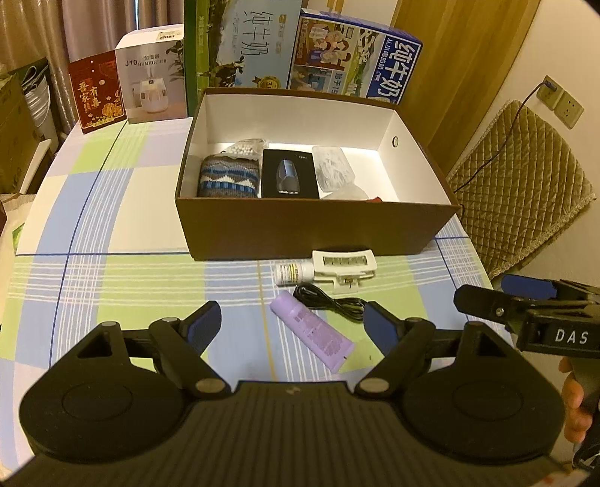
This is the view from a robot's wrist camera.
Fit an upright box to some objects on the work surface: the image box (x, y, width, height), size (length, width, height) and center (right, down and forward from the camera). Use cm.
1. purple squeeze tube: [270, 291, 85, 82]; [10.8, 3.9, 2.7]; [1.2, 10.3, 31.2] cm
2. black coiled cable: [293, 284, 74, 39]; [8.9, 2.3, 2.8]; [3.6, 7.3, 33.5] cm

